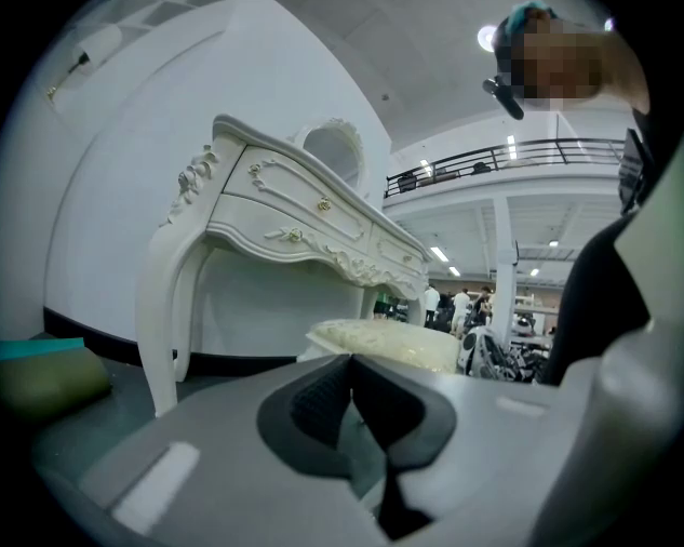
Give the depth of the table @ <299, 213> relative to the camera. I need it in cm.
Looks like 32.0 centimeters.
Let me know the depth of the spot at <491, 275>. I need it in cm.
About 466.6 centimeters from the camera.
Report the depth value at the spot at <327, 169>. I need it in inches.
Roughly 13.4 inches from the viewpoint.
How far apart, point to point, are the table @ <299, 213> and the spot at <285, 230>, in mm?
I'd say 51 millimeters.
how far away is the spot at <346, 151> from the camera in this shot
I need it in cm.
Looks like 96.8 centimeters.
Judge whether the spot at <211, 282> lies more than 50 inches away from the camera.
no
